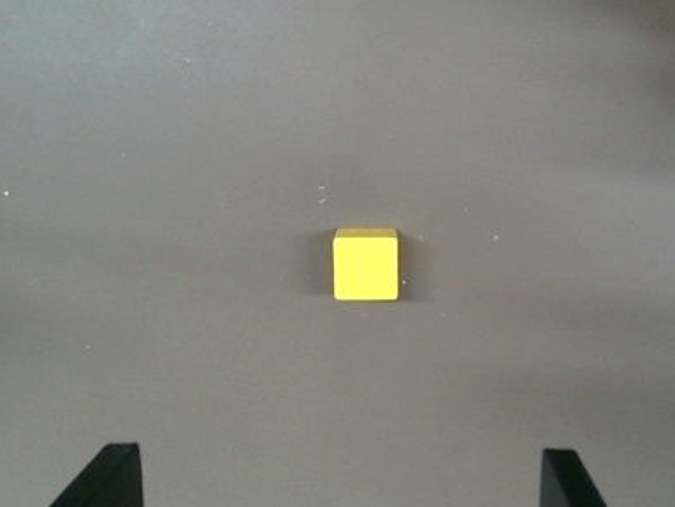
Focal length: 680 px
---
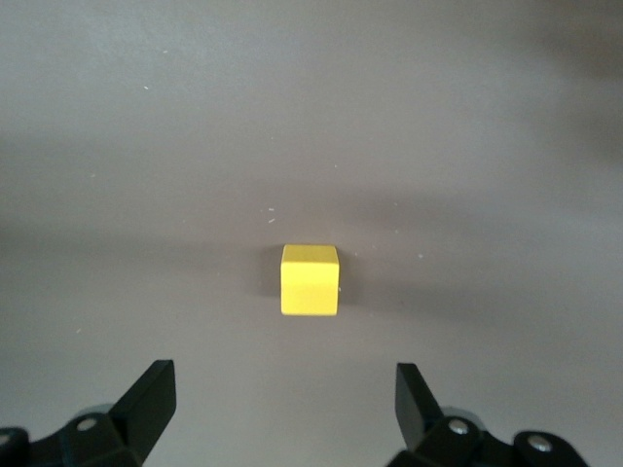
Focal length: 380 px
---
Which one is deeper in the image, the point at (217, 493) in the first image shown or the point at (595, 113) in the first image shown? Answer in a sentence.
From the camera's viewpoint, the farther of the point at (595, 113) in the first image shown and the point at (217, 493) in the first image shown is the point at (217, 493) in the first image shown.
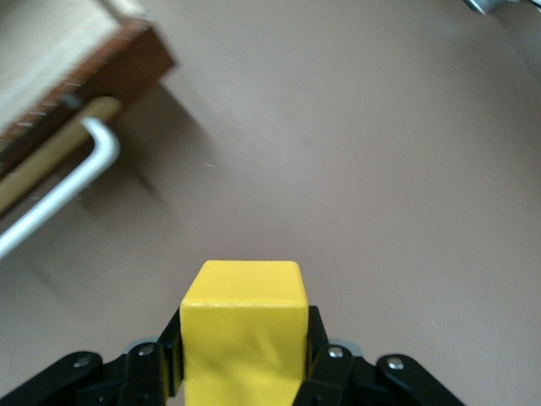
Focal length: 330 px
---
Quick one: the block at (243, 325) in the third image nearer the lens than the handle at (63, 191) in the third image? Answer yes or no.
Yes
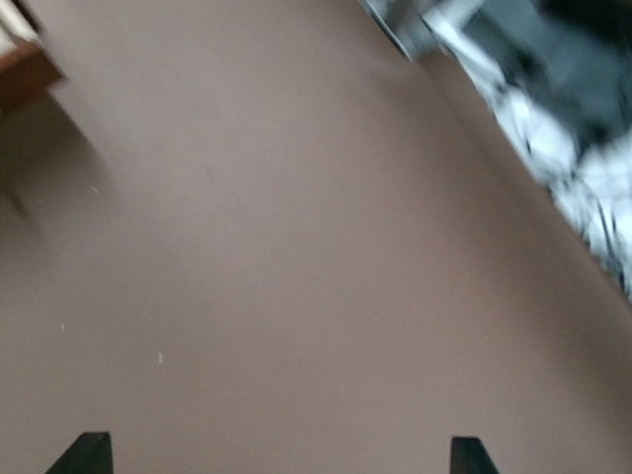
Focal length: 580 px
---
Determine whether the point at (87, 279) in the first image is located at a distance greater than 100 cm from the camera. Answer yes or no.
No
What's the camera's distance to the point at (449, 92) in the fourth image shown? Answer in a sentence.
From where the picture was taken, the point at (449, 92) in the fourth image shown is about 67.0 cm away.
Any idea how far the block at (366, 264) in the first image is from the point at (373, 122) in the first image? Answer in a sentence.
Between the block at (366, 264) in the first image and the point at (373, 122) in the first image, the distance is 12.0 cm.
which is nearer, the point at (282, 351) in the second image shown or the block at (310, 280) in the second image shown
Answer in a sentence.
Comparing how far the point at (282, 351) in the second image shown and the block at (310, 280) in the second image shown are from the camera, the nearer is the block at (310, 280) in the second image shown.
